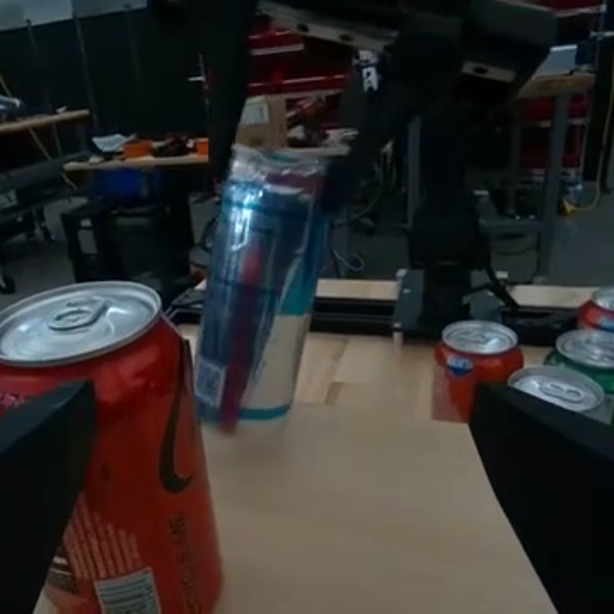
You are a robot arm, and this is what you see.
With y measured upward from the image's bottom edge, which of the red can located at (86, 331) or the silver-and-blue can located at (272, 229) comes first when sorting by y descending? The silver-and-blue can.
In a coordinate system for this image where y increases upward, would the silver-and-blue can located at (272, 229) get a higher y value than the red can located at (86, 331)? Yes.
From the camera's view, which way would the red can located at (86, 331) have to be slid to move it away from the gripper, right or left? Left.
Which edge should a side-to-side scan start from, left or right, if the red can located at (86, 331) is meant to come after the silver-and-blue can located at (272, 229)? Right.
